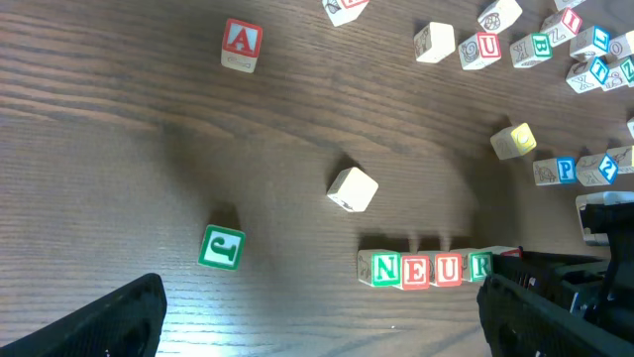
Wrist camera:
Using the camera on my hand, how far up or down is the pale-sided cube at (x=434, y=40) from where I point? 2.2 in up.
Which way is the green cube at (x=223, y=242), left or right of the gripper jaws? Left, I think.
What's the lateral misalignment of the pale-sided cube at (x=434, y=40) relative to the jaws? For the pale-sided cube at (x=434, y=40): 4.7 in right.
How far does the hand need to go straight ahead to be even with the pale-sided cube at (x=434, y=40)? That'd be 11.5 in.
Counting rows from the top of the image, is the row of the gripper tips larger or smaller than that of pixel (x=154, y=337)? The row number is smaller for the gripper tips.
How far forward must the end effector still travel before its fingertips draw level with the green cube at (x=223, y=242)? Still 5.1 in.
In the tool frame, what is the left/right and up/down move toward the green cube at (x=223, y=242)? Shift 2.9 in left and 3.2 in down.
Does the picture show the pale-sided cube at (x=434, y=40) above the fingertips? Yes.
